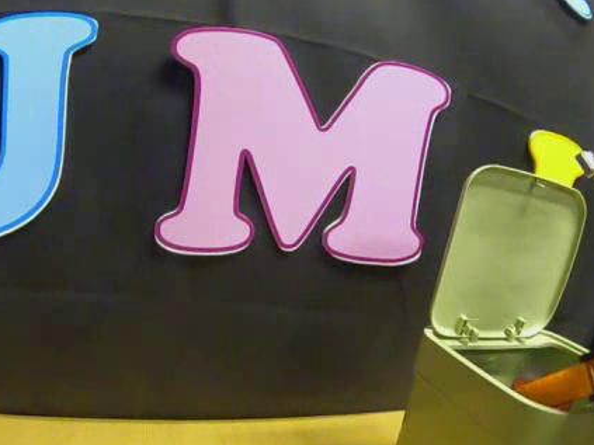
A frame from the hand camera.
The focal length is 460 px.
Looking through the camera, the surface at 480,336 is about 17.7 in away.
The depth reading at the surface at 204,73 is 18.5 in.
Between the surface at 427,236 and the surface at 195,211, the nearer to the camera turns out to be the surface at 195,211.
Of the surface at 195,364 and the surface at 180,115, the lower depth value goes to the surface at 180,115.
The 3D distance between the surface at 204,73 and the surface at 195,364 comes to 16.2 in.
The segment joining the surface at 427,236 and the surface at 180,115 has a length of 14.4 in.
